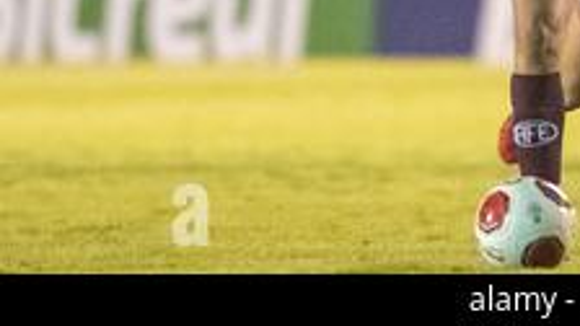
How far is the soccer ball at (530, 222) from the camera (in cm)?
1051.6
